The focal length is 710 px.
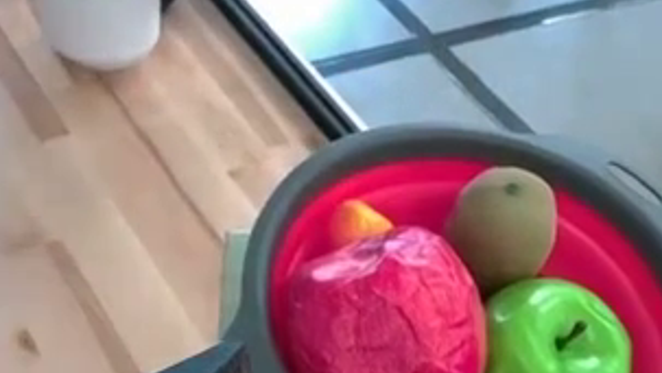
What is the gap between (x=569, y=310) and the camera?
0.927 feet

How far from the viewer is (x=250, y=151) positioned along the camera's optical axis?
24.34 inches

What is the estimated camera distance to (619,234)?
0.329 meters

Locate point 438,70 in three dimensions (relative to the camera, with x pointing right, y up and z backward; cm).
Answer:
(32.6, 34.5, -215.2)

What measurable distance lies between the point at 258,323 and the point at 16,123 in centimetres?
41.9

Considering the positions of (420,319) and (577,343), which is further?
(577,343)

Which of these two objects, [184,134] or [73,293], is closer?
[73,293]

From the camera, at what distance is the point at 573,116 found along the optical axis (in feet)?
6.921

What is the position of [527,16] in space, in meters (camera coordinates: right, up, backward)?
(0.685, 0.592, -2.454)

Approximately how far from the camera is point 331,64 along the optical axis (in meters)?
2.094

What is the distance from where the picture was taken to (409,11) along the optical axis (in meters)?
2.337

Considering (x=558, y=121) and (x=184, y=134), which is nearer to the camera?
(x=184, y=134)

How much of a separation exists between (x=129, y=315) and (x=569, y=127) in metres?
1.798

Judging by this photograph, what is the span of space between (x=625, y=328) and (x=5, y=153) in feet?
1.530

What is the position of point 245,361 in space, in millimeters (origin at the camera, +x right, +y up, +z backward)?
(-13, -27, -112)

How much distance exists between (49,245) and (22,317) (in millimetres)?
59

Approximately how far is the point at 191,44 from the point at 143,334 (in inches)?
12.29

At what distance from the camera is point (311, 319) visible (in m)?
0.244

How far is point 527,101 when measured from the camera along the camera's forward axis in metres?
2.121

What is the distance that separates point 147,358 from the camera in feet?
1.562

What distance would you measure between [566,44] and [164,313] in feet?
7.072

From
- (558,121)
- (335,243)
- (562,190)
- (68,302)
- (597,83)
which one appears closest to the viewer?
(335,243)

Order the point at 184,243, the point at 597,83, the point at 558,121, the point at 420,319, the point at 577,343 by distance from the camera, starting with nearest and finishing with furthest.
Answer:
the point at 420,319 → the point at 577,343 → the point at 184,243 → the point at 558,121 → the point at 597,83
